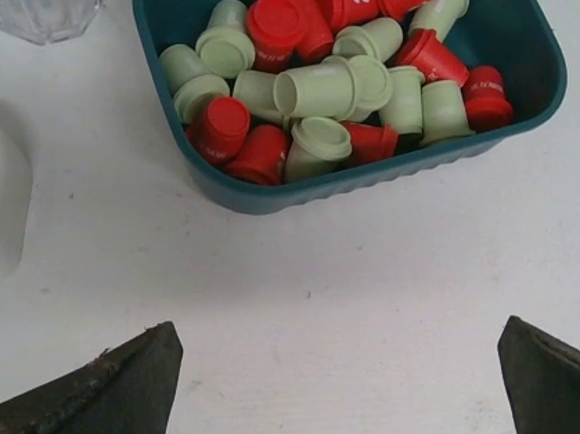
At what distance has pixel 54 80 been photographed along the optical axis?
0.342 meters

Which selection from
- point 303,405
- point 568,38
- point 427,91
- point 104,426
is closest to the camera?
point 104,426

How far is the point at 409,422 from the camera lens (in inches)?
12.17

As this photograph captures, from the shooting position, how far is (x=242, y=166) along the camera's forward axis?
312 mm

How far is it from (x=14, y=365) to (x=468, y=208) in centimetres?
29.1

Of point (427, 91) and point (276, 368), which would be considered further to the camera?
point (427, 91)

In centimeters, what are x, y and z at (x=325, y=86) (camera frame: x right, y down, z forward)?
(2.0, -7.2, 30.7)

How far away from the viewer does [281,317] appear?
317 mm

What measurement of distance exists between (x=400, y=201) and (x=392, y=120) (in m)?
0.052

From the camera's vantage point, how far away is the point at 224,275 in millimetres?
320

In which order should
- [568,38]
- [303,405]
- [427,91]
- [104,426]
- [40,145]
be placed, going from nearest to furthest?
1. [104,426]
2. [303,405]
3. [40,145]
4. [427,91]
5. [568,38]

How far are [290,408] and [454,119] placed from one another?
0.672ft

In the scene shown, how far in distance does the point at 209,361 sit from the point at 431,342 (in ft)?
0.443

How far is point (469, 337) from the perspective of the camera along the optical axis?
13.11 inches

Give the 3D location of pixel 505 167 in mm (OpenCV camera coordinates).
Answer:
(152, -34, 379)

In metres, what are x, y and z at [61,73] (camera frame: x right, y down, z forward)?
(-0.141, -0.088, 0.345)

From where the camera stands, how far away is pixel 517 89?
1.209ft

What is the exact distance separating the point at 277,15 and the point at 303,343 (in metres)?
0.200

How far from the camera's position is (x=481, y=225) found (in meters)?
0.361

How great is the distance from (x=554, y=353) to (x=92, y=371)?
0.092m

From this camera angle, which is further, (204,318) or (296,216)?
(296,216)

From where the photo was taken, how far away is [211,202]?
33.3 centimetres

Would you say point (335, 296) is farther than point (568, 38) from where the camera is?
No
